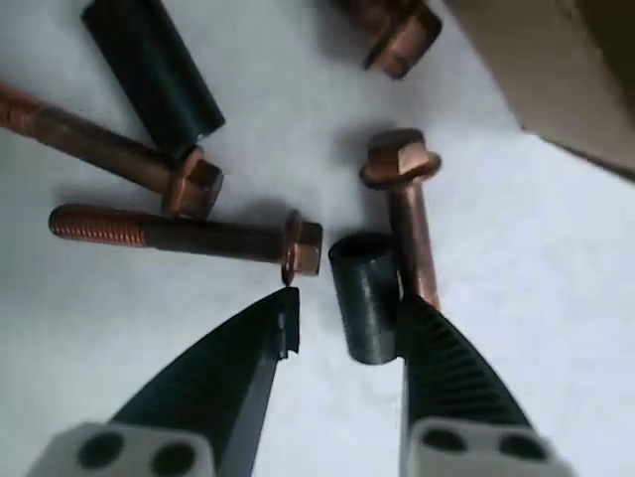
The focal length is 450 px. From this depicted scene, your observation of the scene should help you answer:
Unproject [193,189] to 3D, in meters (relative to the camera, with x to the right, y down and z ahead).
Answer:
(-0.034, -0.012, 0.113)

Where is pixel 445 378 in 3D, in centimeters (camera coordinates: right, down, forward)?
(2.5, 2.9, 9.5)

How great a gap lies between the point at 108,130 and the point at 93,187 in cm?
1.7

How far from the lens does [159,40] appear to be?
101 mm

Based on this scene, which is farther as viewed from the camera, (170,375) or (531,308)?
(531,308)

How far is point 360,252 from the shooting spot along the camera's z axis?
0.125m

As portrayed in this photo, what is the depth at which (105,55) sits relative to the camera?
10.3 cm

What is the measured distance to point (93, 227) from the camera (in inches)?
4.75

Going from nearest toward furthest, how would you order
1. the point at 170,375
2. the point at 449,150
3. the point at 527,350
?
the point at 170,375, the point at 449,150, the point at 527,350

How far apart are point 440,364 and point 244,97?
7.8 cm

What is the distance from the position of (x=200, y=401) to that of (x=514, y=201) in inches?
3.64

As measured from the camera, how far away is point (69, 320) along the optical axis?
13.8 cm

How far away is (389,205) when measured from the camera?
119mm

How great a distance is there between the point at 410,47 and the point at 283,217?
0.054 meters

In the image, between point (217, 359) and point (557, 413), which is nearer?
point (217, 359)

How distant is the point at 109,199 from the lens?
124mm

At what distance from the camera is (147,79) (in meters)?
0.103

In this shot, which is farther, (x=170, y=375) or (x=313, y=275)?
(x=313, y=275)

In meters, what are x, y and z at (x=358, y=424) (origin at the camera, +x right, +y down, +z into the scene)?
(0.011, 0.064, 0.154)

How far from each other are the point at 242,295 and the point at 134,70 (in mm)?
68

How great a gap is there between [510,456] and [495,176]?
0.071 metres

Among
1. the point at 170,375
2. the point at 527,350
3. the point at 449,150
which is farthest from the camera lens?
the point at 527,350

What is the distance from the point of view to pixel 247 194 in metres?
0.121
